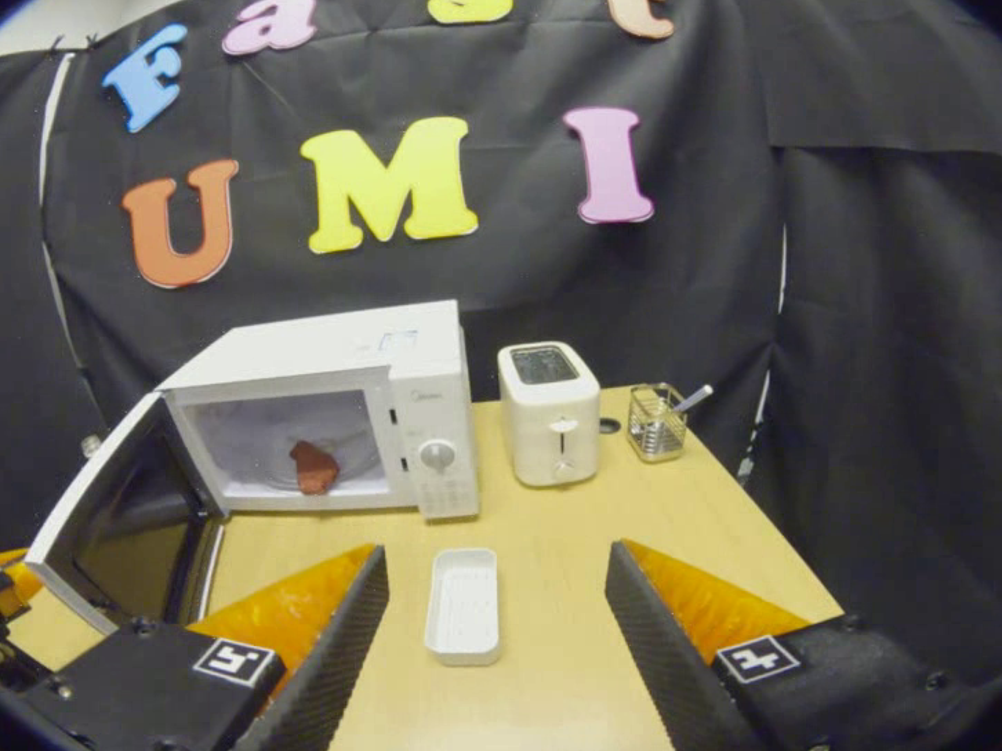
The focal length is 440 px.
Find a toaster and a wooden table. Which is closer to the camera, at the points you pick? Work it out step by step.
Toaster: pixel (551, 412), depth: about 57.2 cm
Wooden table: pixel (558, 674), depth: about 33.2 cm
Depths: 33.2 < 57.2
Closer to the camera: wooden table
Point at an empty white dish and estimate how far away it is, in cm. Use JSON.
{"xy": [464, 605], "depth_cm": 42.1}
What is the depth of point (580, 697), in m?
0.30
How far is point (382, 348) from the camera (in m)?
0.53
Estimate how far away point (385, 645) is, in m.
0.38
